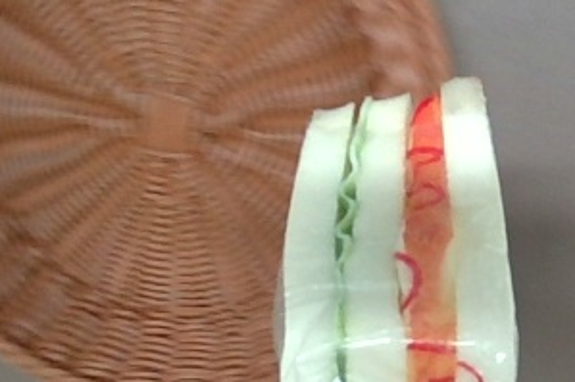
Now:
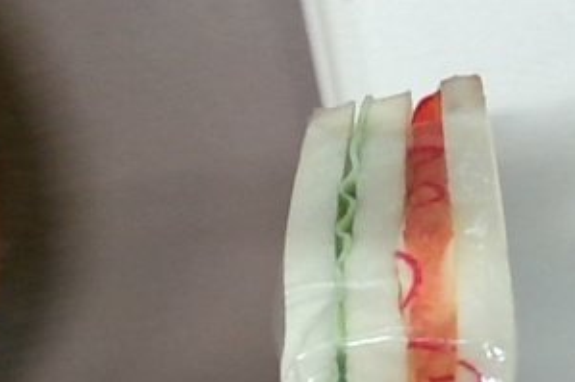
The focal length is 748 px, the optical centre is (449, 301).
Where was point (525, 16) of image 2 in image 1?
out of view
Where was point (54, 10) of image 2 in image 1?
[495, 93]
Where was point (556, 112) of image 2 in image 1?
out of view
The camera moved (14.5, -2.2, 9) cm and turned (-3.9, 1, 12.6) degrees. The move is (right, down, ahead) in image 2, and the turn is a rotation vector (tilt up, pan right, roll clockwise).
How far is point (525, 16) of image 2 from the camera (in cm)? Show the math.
In image 1: out of view, so can't triangulate
Estimated depth ≈ 30.1 cm
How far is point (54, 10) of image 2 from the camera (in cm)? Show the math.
In image 1: (495, 93)
Lens distortion: small
Without the rotation = (495, 93) rotated by (3.9, -1, -12.6) degrees = (430, 34)
Parallax in x = 430 - 54 = 376 px
Pixels from centre = 430 - 449 = -19 px
Depth = (focal length · move right - pixels from centre · move ahead) / parallax = (748 · 14.5 - (-19) · 9) / 376 = (10846 - (-171)) / 376 = 11017 / 376 = 29.3 cm
